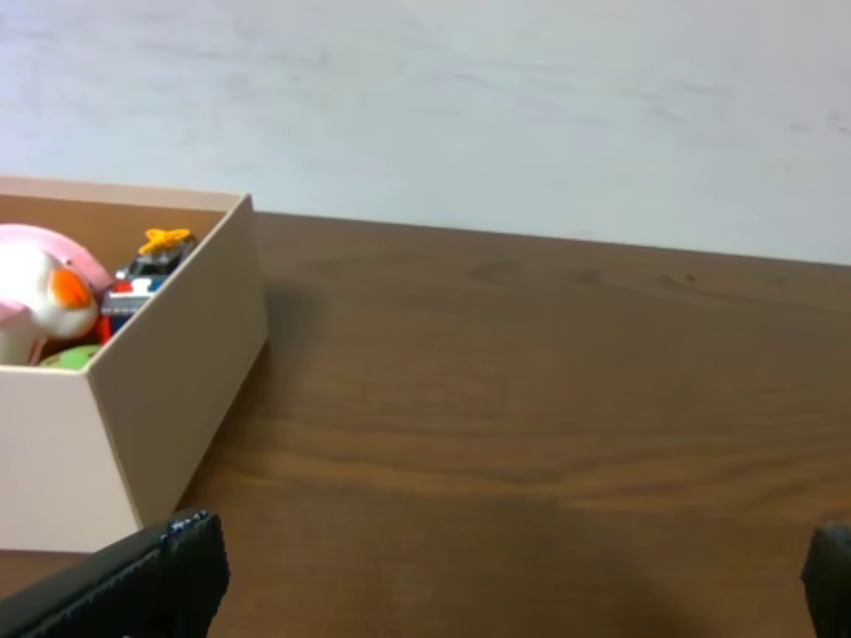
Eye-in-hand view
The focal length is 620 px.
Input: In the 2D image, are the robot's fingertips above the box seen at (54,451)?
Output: no
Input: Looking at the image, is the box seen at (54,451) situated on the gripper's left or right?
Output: left
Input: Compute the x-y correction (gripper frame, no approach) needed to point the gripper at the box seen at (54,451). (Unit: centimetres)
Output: 18 centimeters to the left, 7 centimeters down
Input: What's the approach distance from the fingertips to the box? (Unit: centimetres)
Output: 13 centimeters
